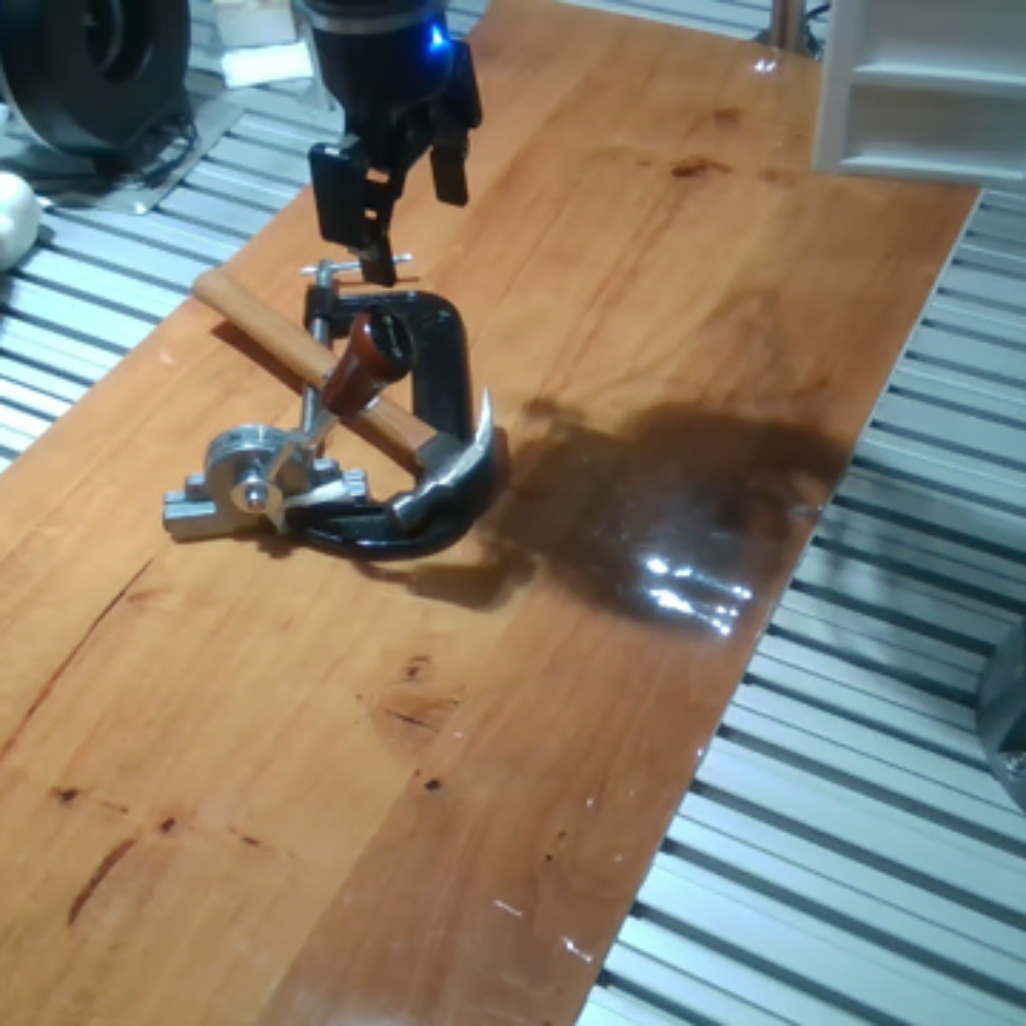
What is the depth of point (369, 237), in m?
0.771
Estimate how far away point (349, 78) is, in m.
0.723
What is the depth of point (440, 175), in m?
0.855
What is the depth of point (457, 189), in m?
0.857
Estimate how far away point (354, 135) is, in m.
0.750
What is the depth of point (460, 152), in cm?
83.4
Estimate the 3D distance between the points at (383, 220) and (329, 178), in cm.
4.8
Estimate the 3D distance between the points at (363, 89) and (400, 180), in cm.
6.3
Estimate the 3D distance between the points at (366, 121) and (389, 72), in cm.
3.4
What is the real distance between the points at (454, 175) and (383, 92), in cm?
12.7
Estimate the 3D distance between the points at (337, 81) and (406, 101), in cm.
3.9
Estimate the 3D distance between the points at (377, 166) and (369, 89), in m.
0.053
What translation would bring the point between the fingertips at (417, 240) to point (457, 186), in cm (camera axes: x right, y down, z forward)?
2.5, -3.7, 1.0
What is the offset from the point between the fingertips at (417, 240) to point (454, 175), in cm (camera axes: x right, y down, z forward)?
2.4, -4.3, 0.4
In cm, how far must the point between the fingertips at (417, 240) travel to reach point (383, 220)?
6.8
